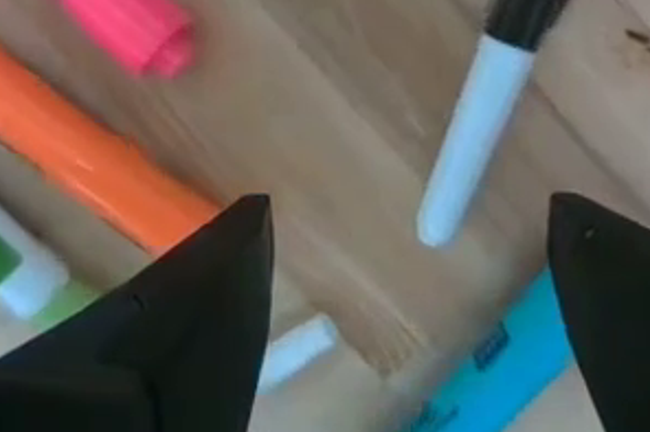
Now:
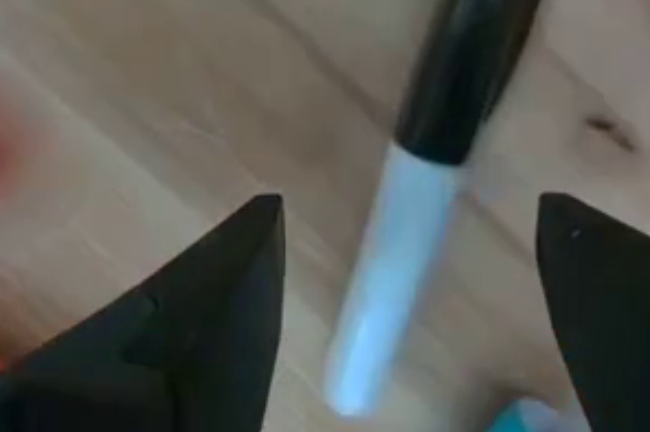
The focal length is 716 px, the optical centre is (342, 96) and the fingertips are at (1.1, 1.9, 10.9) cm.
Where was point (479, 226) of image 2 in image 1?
[543, 111]
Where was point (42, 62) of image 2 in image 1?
out of view
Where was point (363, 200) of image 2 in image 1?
[456, 84]
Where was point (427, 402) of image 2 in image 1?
[489, 250]
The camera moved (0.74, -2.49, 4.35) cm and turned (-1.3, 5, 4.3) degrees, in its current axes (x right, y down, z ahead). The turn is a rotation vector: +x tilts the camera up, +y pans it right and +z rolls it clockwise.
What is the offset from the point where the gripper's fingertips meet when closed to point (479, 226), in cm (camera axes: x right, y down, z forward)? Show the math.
Match in image 1: (543, 111)
Lens distortion: small
Without the rotation = (543, 111) rotated by (1.3, -5, -4.3) degrees = (477, 82)
Shift in y = 82 - 226 = -144 px
Pixels from centre = 82 - 96 = -14 px
Depth = (focal length * move down - pixels from centre * move ahead) / shift = (716 * (-2.49) - (-14) * 4.35) / (-144) = (-1782.84 - (-60.9)) / (-144) = -1721.94 / (-144) = 12.0 cm
Right of the camera = (x - centre x) * depth / focal length = (479 - 342) * 12.0 / 716 = 2.3 cm
Down from the camera = (y - centre y) * depth / focal length = (226 - 96) * 12.0 / 716 = 2.2 cm
From the fingertips = (right, down, depth) - fingertips = (2.3, 2.2, 12.0) - (1.1, 1.9, 10.9) = (1.2, 0.3, 1.1) cm
Between the fingers? maybe
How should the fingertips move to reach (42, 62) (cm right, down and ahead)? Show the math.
Match in image 1: out of view, so can't triangulate
Depth: about 10.9 cm
Right of the camera = (x - centre x) * depth / focal length = (42 - 342) * 10.9 / 716 = -4.6 cm
Down from the camera = (y - centre y) * depth / focal length = (62 - 96) * 10.9 / 716 = -0.5 cm
From the fingertips = (right, down, depth) - fingertips = (-4.6, -0.5, 10.9) - (1.1, 1.9, 10.9) = (-5.7, -2.4, 0.0) cm
Between the fingers? no
